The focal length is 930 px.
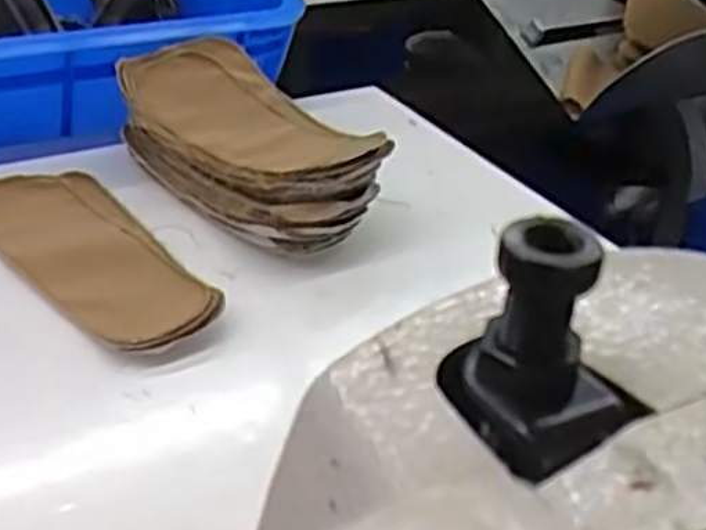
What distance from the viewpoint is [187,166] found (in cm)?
57.3

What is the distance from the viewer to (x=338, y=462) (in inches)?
3.97

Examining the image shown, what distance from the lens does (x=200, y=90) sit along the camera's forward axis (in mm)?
611

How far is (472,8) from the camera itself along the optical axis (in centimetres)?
106.9

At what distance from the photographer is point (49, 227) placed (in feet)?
1.783

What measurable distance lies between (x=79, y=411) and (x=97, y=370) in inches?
0.87

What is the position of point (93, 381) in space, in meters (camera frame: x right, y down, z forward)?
(-0.123, 0.055, 0.430)

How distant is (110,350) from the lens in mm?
442

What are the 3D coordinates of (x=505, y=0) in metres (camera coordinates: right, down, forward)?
(0.194, -0.338, 1.209)

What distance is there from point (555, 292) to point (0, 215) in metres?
0.513

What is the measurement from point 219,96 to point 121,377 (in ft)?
0.817

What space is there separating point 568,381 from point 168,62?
1.837 feet

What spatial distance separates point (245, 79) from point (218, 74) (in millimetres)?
22

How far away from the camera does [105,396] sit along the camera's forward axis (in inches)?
16.75

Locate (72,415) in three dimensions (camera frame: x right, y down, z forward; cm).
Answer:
(-13.0, 7.0, 42.0)

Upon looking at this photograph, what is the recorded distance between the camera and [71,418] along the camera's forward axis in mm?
420

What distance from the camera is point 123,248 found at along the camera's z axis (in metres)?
0.527
